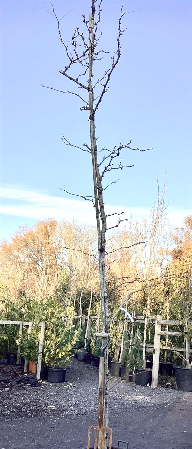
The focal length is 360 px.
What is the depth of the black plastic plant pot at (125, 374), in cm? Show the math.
Edge pixels: (125, 365), (125, 380)
True size: about 34.1 cm
Apparent size = 380 - 365 = 15 px
Depth = focal length * true size / apparent size = 360 * 34.1 / 15 = 818.4 cm
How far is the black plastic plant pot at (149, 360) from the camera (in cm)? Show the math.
Edge pixels: (149, 353), (149, 368)
True size: about 37.3 cm
Apparent size = 368 - 353 = 15 px
Depth = focal length * true size / apparent size = 360 * 37.3 / 15 = 895.2 cm
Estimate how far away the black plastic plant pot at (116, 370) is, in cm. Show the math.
Edge pixels: (116, 362), (114, 376)
True size: about 35.7 cm
Apparent size = sqrt((116 - 114)^2 + (376 - 362)^2) = 14 px
Depth = focal length * true size / apparent size = 360 * 35.7 / 14 = 918.0 cm
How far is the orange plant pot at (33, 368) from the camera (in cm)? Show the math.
Edge pixels: (33, 361), (32, 373)
True size: about 26.4 cm
Apparent size = sqrt((33 - 32)^2 + (373 - 361)^2) = 12 px
Depth = focal length * true size / apparent size = 360 * 26.4 / 12 = 792.0 cm
